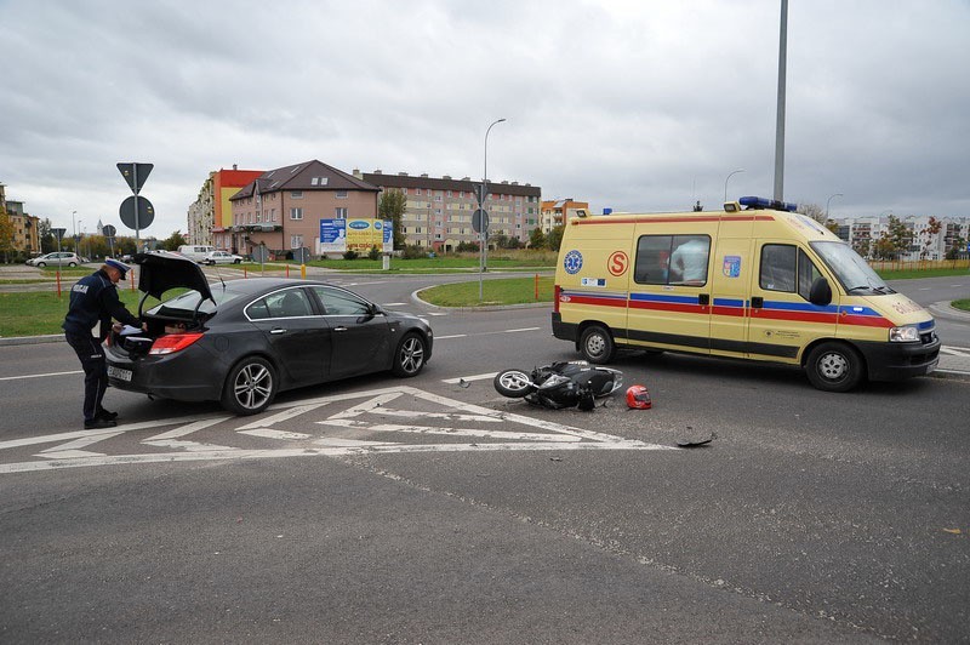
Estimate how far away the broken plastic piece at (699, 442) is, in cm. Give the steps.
Opposite edges: (677, 447), (716, 436)
True size ≈ 36.2 cm
Size in the image = √((716 - 677)² + (447 - 436)²) = 41 px
Focal length ≈ 690 px
Distance = focal length × true size / size in the image = 690 × 36.2 / 41 = 609.2 cm
